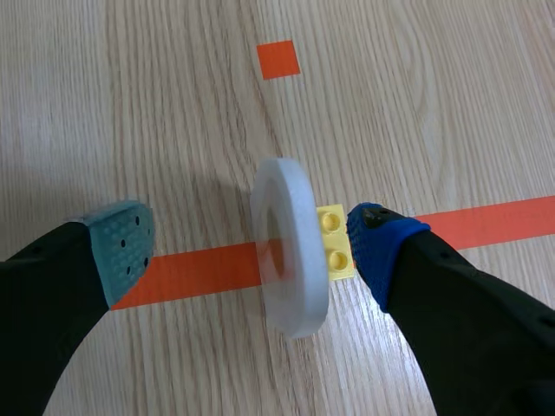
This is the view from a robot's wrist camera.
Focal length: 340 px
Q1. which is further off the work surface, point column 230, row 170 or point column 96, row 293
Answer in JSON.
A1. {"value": "point column 96, row 293"}

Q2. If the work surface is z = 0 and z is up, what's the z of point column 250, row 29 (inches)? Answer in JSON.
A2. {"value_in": 0}

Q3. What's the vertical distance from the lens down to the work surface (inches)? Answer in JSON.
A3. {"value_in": 6}

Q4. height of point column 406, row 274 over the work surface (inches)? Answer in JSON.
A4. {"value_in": 3}

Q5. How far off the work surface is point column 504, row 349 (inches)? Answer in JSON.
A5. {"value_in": 4}

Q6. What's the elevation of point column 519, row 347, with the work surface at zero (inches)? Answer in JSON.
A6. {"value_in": 4}

